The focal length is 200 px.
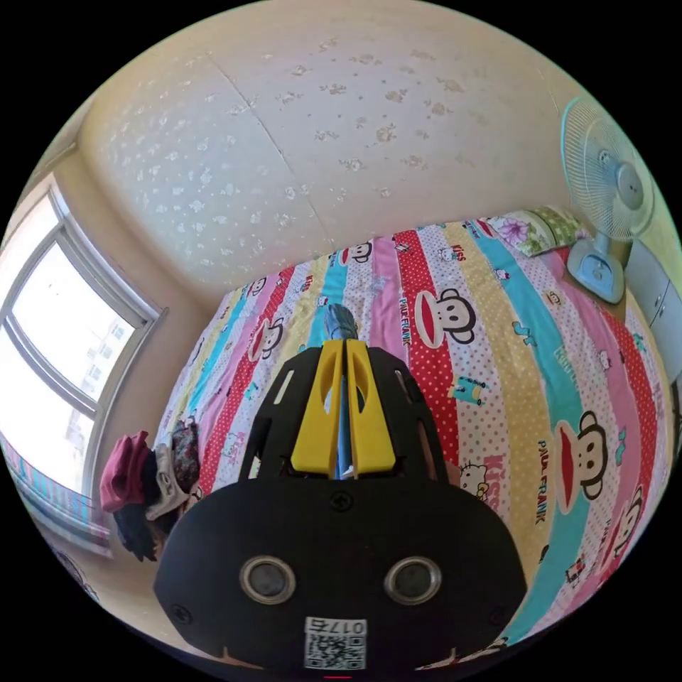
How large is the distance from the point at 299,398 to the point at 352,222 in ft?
2.863

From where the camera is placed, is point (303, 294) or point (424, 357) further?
point (303, 294)

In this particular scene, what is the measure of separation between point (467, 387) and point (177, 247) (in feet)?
5.042

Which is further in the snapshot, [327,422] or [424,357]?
[424,357]

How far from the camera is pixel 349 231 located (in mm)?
787

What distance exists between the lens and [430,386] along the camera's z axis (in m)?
0.389

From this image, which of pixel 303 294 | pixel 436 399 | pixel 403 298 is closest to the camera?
pixel 436 399

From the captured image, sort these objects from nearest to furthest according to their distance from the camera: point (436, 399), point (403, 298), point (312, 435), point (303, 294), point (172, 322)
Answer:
point (312, 435)
point (436, 399)
point (403, 298)
point (303, 294)
point (172, 322)

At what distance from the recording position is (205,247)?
897 millimetres

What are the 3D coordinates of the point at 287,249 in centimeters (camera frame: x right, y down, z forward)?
(-26.3, -48.9, 89.5)

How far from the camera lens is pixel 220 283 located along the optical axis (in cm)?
111.8

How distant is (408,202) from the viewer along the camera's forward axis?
63.7cm

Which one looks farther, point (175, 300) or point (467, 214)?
point (175, 300)

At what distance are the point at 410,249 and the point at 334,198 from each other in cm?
36.8

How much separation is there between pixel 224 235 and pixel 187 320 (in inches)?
28.44

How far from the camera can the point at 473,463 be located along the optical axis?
270mm

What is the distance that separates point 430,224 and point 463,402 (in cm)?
72.7

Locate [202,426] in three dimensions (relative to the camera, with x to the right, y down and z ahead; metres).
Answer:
(-0.505, 0.282, 0.592)

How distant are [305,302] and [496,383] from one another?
64.6 cm

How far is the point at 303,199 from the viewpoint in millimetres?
684

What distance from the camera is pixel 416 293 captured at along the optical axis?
1.782 feet

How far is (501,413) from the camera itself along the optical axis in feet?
0.966

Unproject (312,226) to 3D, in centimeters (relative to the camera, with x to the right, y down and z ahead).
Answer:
(-12.3, -54.1, 78.7)
